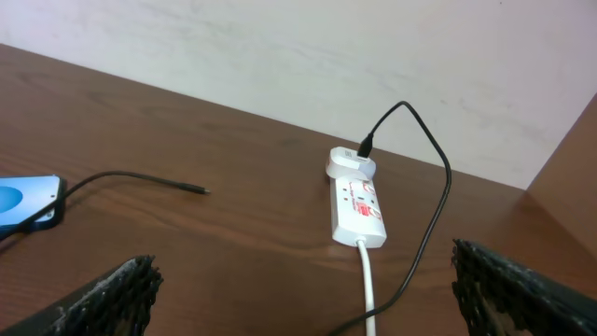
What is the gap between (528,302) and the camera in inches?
2.52

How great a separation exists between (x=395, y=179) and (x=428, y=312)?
0.265m

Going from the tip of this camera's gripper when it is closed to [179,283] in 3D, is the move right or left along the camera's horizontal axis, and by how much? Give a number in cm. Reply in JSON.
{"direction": "left", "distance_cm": 10.0}

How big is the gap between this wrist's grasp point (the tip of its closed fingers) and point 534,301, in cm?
6.0

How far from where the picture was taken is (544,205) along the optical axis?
24.35 inches

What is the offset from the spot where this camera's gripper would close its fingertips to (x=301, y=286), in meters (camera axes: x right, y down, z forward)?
(0.006, 0.080, 0.197)

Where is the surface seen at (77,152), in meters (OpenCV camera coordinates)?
(-0.266, -0.017, 0.366)

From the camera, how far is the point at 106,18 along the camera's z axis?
20.96 inches

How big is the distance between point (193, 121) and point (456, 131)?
0.512 metres

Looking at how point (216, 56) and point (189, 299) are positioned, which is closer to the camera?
point (189, 299)

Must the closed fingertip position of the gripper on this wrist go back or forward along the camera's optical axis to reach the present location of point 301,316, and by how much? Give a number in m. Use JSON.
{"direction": "forward", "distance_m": 0.169}

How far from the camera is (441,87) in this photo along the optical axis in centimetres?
57.2

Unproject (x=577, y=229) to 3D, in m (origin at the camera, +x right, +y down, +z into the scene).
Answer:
(0.511, 0.113, 0.543)

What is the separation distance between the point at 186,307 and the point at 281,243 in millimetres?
119

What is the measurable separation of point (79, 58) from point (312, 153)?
47.7 centimetres

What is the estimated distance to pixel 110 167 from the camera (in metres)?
0.361

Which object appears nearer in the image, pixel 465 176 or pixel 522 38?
pixel 522 38

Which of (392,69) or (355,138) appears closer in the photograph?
(392,69)

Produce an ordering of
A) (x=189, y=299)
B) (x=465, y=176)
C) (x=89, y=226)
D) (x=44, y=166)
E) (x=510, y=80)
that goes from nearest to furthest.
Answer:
1. (x=189, y=299)
2. (x=89, y=226)
3. (x=44, y=166)
4. (x=510, y=80)
5. (x=465, y=176)

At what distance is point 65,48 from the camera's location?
1.841ft

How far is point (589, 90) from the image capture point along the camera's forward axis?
1.854ft

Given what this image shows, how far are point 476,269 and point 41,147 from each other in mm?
449

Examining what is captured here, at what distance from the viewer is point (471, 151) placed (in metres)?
0.636

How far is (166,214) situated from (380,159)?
0.410 m

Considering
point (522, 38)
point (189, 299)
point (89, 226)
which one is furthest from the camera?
point (522, 38)

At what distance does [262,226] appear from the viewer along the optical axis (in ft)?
1.134

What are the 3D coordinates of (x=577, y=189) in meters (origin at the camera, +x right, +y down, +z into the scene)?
(0.530, 0.044, 0.563)
